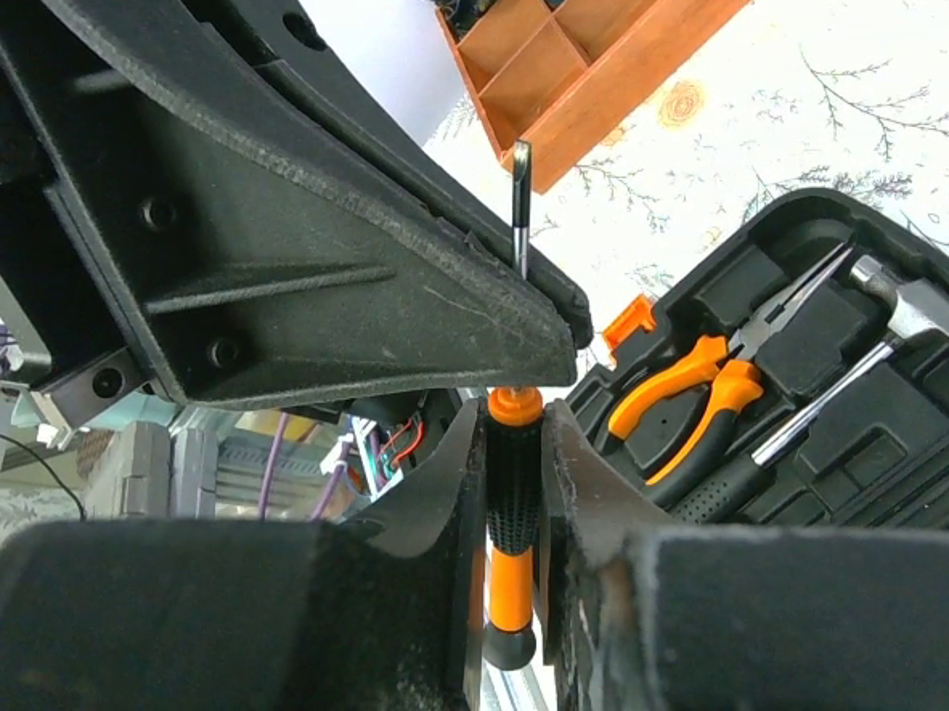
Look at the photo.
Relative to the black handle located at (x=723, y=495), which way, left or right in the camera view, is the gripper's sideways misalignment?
left
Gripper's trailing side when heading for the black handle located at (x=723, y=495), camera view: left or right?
left
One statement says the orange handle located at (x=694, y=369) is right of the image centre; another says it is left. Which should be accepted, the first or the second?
the first
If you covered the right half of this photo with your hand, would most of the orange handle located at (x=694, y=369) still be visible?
no
